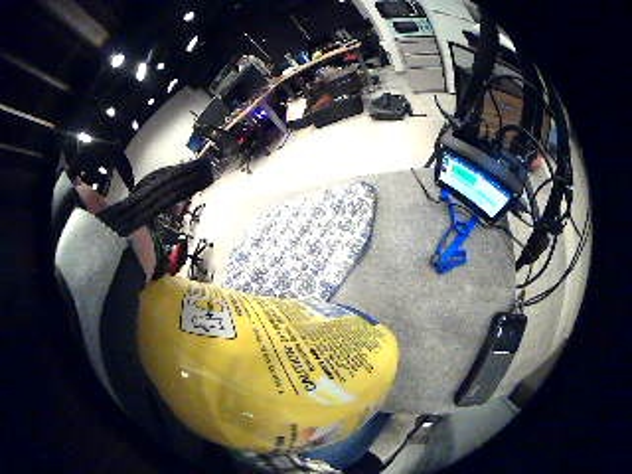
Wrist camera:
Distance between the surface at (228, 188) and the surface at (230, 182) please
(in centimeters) 14.6
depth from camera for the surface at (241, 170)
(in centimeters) 222.0
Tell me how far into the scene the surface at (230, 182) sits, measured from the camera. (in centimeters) 236.2
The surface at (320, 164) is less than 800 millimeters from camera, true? No.
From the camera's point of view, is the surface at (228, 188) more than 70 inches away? Yes.
